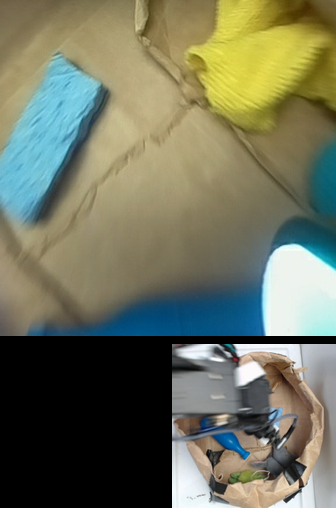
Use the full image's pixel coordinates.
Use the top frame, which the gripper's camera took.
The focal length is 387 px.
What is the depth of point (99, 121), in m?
0.183
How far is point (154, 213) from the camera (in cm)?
17.1
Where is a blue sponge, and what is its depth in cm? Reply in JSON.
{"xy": [45, 138], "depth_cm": 16.3}
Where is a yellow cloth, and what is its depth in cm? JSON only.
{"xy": [307, 64], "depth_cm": 13.7}
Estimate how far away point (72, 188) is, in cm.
17.6
